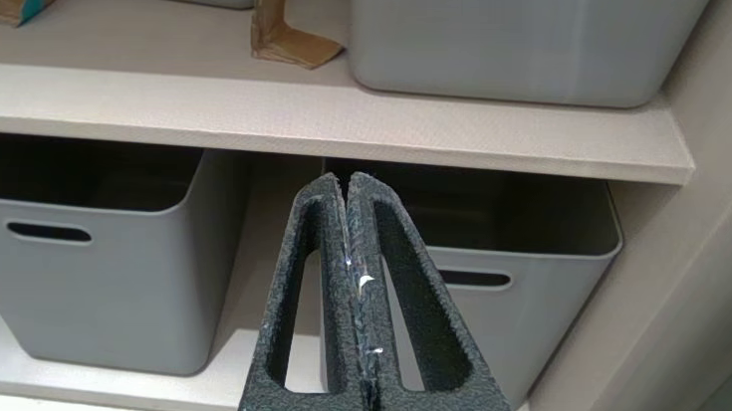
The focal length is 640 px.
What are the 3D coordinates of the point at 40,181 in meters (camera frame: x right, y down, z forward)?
(-0.388, -0.029, 0.725)

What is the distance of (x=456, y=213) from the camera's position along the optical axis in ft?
2.794

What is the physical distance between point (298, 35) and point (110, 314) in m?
0.354

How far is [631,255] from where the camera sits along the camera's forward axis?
1.820ft

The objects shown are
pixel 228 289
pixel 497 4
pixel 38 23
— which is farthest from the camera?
pixel 228 289

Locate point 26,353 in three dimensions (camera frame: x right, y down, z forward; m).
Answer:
(-0.418, 0.182, 0.742)

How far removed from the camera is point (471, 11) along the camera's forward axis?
438 mm

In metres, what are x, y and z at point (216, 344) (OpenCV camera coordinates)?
(-0.188, 0.173, 0.781)

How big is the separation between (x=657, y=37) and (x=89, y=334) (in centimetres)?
60.9

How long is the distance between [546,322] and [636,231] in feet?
0.417

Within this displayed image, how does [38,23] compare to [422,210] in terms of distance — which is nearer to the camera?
[38,23]

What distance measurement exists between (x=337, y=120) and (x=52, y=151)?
45.7 cm

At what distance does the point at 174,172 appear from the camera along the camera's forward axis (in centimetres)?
83.8

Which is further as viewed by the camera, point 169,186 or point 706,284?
point 169,186

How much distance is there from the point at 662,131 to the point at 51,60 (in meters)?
0.472

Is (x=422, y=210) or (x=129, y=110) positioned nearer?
(x=129, y=110)

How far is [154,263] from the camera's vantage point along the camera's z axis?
1.917 feet

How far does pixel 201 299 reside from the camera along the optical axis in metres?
0.670

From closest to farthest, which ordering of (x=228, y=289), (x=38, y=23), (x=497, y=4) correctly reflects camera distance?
(x=497, y=4)
(x=38, y=23)
(x=228, y=289)

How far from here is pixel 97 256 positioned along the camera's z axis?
57.9 centimetres

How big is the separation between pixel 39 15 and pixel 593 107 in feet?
1.532

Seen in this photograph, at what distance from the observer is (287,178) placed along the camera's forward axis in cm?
96.4

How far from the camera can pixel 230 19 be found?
0.557 meters
